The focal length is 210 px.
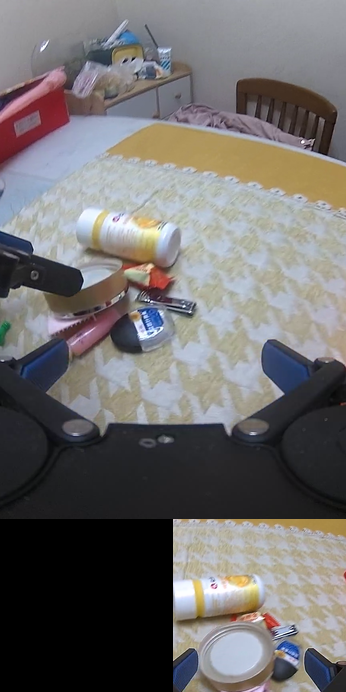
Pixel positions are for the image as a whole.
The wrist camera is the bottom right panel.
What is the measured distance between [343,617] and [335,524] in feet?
1.069

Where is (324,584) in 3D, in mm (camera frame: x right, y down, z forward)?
(114, -35, 359)

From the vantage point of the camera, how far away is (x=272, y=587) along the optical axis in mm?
318

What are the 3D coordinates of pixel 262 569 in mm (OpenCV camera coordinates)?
(5, -57, 335)

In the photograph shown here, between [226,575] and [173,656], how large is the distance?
144 millimetres

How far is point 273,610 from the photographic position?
292mm

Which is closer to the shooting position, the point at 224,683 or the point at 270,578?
the point at 224,683

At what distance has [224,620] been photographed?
26.1 cm

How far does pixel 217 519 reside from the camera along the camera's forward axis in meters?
0.386

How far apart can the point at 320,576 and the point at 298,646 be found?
17.0 cm

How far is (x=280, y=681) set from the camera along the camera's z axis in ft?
0.765

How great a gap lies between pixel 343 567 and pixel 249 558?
0.203 meters

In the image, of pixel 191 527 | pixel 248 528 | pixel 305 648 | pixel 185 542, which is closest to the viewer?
pixel 305 648

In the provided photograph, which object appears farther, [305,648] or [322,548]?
[322,548]

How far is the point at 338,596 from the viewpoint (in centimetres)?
35.2

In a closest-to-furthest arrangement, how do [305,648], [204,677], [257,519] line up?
[204,677] → [305,648] → [257,519]

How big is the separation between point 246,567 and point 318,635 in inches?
5.91

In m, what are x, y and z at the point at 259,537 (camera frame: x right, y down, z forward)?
(0.000, -0.126, 0.385)

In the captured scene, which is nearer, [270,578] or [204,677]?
[204,677]

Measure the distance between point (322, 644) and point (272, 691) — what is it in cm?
10.2

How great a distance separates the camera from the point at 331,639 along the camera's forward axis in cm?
29.1

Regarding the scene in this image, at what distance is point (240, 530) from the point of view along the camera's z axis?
383 mm

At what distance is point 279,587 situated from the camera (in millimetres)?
323
